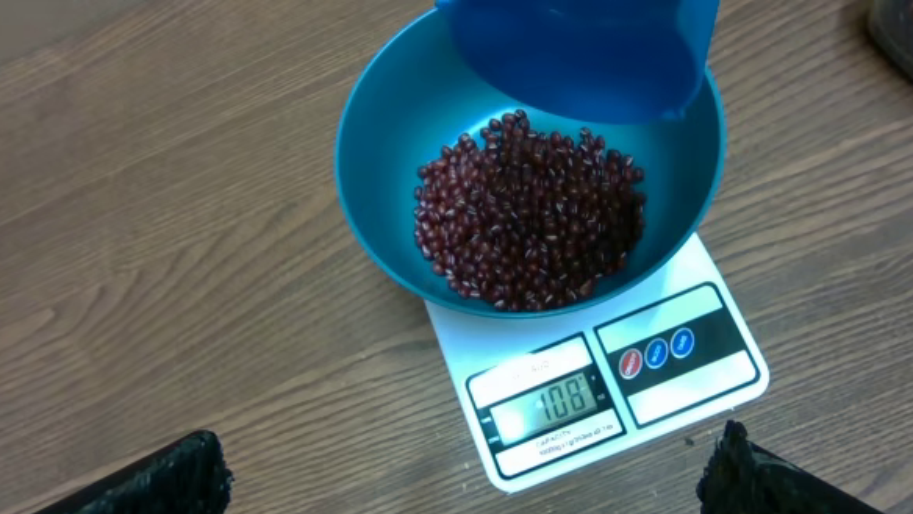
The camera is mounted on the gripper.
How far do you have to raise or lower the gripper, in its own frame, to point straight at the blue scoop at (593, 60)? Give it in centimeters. In the gripper's frame, the vertical correction needed to align with the blue scoop at (593, 60) is 6.4 cm up.
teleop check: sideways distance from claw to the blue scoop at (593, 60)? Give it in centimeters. 4.1 cm right or so.
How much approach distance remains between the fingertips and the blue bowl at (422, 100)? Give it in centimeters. 22.0 cm ahead.
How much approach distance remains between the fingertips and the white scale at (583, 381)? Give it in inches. 5.7 in in the pointing direction.
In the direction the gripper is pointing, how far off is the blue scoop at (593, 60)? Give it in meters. About 0.119 m, forward only.
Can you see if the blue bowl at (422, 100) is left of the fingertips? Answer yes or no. yes
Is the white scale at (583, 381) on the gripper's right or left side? Hmm, right.
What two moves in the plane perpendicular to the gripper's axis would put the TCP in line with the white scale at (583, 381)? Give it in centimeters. The gripper should go 5.7 cm right and 9.0 cm down.
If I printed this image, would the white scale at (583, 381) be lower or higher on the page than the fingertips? The white scale at (583, 381) is higher in the image.
